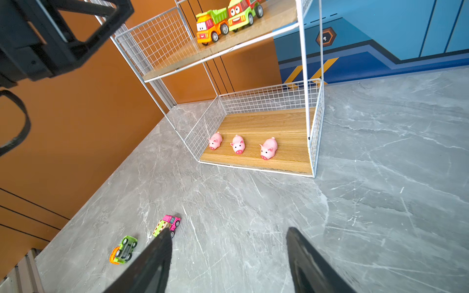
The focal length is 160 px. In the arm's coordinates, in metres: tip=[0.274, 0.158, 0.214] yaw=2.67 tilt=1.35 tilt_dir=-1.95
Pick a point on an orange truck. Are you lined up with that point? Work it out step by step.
Orange truck: pixel (212, 23)
Where the gripper would land if lowered straight down: below the picture
Error right in the picture ~ 0.010 m
Error up in the picture ~ 0.224 m
Picture right, in the arm's axes = (cos(yaw), sin(yaw)) = (cos(2.67), sin(2.67)) = (-0.891, 0.454)
Picture up, in the arm's axes = (-sin(yaw), cos(yaw)) = (-0.454, -0.891)
Move = error right * picture right + error up * picture up = 0.010 * (-0.891, 0.454) + 0.224 * (-0.454, -0.891) = (-0.111, -0.195) m
Goal = tip + move = (0.274, 0.158) + (-0.111, -0.195) = (0.163, -0.037) m
Length of the move = sqrt((-0.111)**2 + (-0.195)**2) = 0.224 m
Lined up (within 0.02 m)? 0.224 >= 0.02, so no
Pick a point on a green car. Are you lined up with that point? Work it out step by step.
Green car: pixel (122, 256)
Where the gripper would land if lowered straight down: below the picture
Error right in the picture ~ -0.323 m
Error up in the picture ~ 0.079 m
Picture right, in the arm's axes = (cos(yaw), sin(yaw)) = (cos(2.67), sin(2.67)) = (-0.891, 0.454)
Picture up, in the arm's axes = (-sin(yaw), cos(yaw)) = (-0.454, -0.891)
Move = error right * picture right + error up * picture up = -0.323 * (-0.891, 0.454) + 0.079 * (-0.454, -0.891) = (0.252, -0.217) m
Goal = tip + move = (0.274, 0.158) + (0.252, -0.217) = (0.526, -0.059) m
Length of the move = sqrt(0.252**2 + (-0.217)**2) = 0.333 m
Lined up (within 0.02 m)? 0.333 >= 0.02, so no
